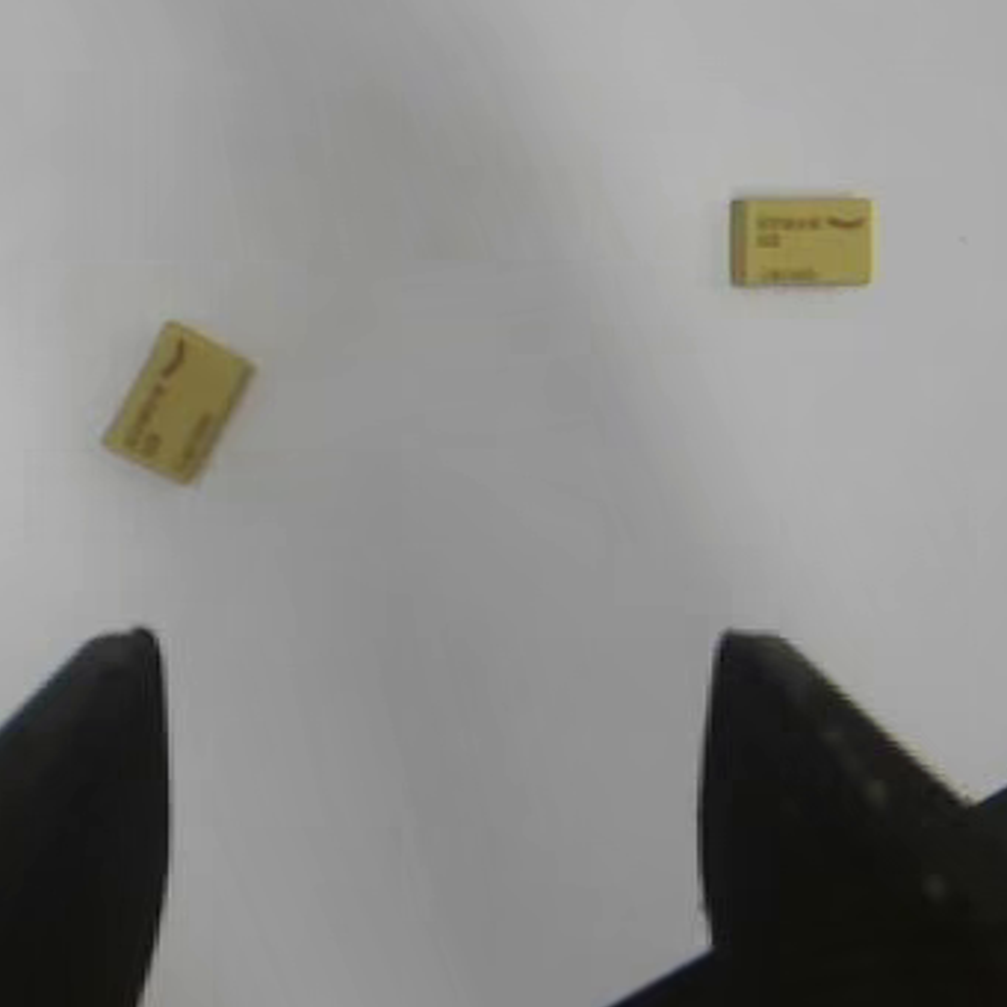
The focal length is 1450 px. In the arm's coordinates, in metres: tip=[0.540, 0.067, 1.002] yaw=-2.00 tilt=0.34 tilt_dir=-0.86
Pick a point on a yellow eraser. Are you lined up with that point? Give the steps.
Yellow eraser: at (175, 414)
Going straight down, the gripper lands at: (276, 445)
Gap right in the picture: about -0.023 m
Gap up in the picture: about 0.008 m
Picture right, in the arm's axes = (cos(yaw), sin(yaw)) = (cos(-2.00), sin(-2.00)) = (-0.416, -0.909)
Picture up, in the arm's axes = (-sin(yaw), cos(yaw)) = (0.909, -0.416)
Move = gap right * picture right + gap up * picture up = -0.023 * (-0.416, -0.909) + 0.008 * (0.909, -0.416) = (0.017, 0.018) m
New position = tip + move = (0.540, 0.067) + (0.017, 0.018) = (0.557, 0.085) m
Length of the move = sqrt(0.017^2 + 0.018^2) = 0.025 m
Lined up (within 0.02 m)? 0.025 >= 0.02, so no
